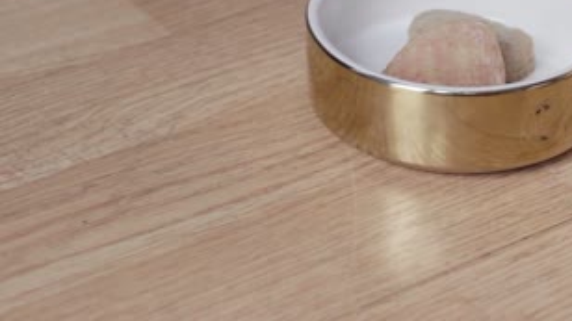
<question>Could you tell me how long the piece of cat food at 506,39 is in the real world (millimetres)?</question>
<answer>53</answer>
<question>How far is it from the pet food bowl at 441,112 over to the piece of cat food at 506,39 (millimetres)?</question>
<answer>78</answer>
